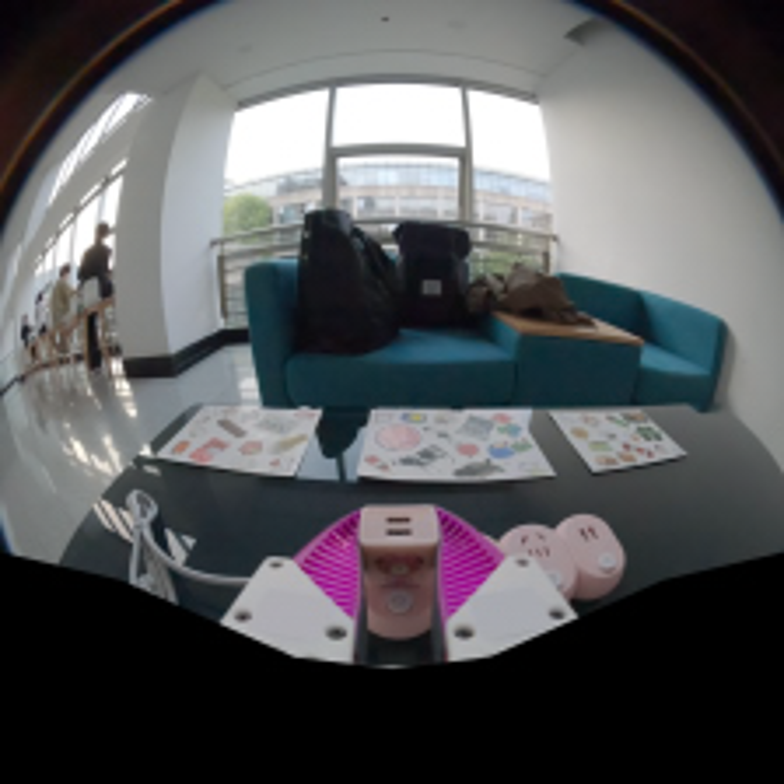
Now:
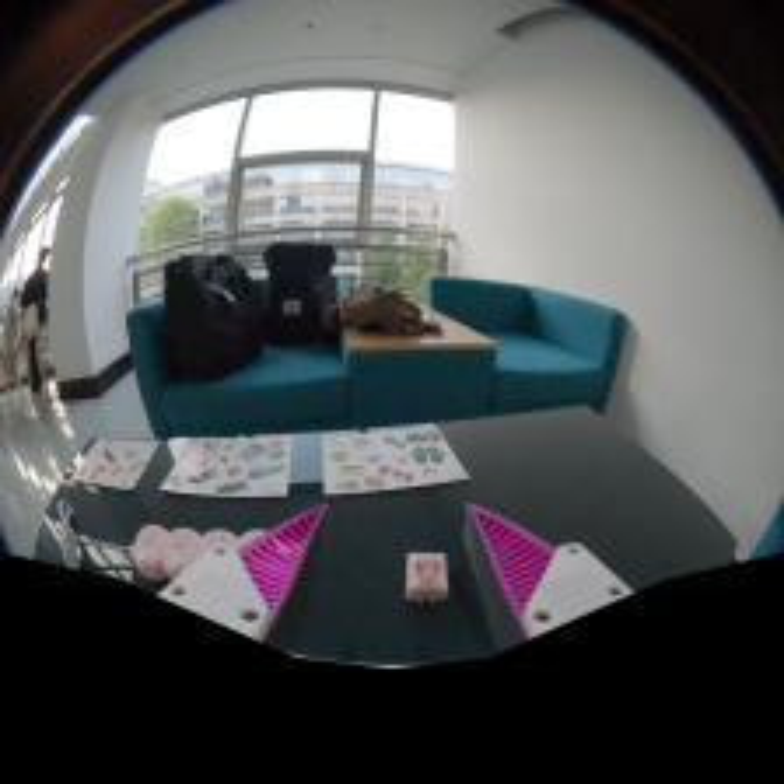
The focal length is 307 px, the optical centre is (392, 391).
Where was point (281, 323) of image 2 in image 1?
[420, 304]
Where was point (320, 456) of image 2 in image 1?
[561, 432]
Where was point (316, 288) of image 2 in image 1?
[457, 270]
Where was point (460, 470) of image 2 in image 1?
[678, 448]
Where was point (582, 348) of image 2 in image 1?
[692, 353]
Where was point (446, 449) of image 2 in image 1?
[658, 429]
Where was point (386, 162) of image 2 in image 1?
[484, 160]
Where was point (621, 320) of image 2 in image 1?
[723, 328]
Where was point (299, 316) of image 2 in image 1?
[439, 298]
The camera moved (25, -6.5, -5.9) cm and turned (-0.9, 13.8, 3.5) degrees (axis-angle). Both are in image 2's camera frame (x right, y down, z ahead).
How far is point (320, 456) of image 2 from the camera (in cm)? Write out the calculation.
Same point in image 1: (561, 432)
Lens distortion: too large to triangulate
Estimated depth ≈ 47.1 cm
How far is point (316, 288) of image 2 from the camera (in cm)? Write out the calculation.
Same point in image 1: (457, 270)
Lens distortion: too large to triangulate
Estimated depth ≈ 115.5 cm
